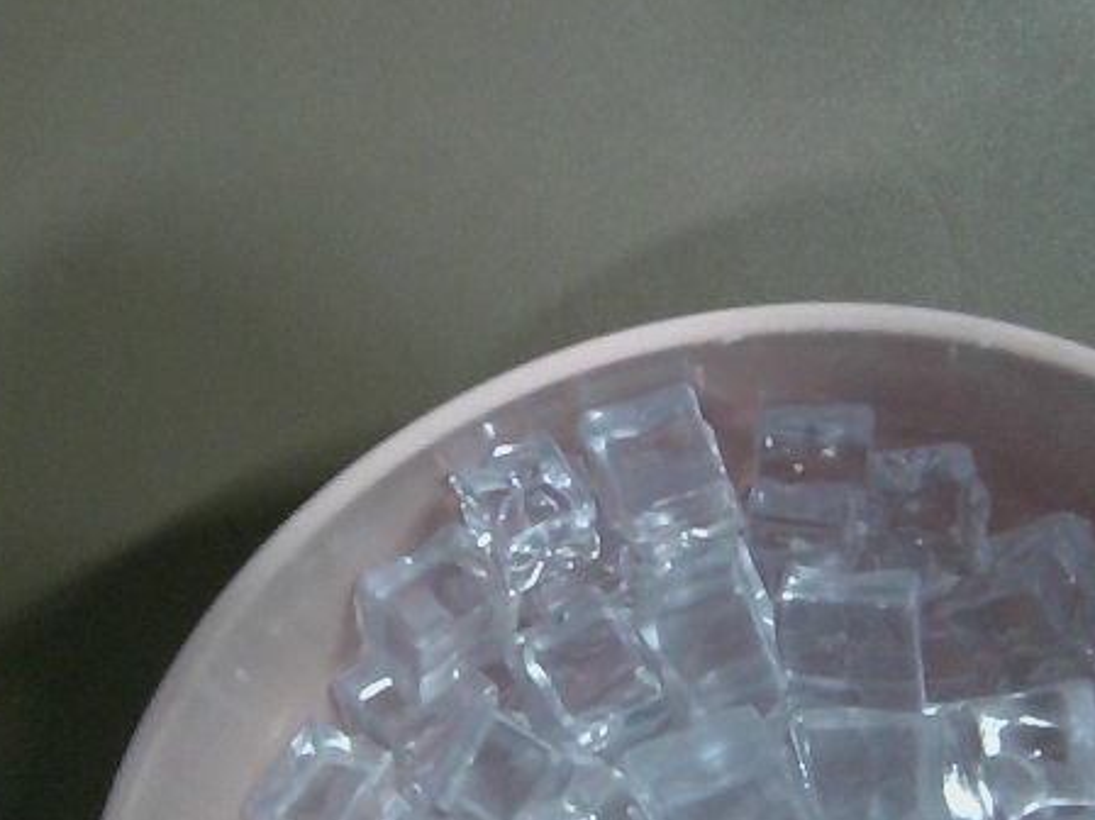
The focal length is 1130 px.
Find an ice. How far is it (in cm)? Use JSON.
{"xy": [845, 621], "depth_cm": 19.7}
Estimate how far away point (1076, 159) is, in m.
0.237
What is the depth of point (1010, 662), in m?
0.196
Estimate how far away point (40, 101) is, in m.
0.235
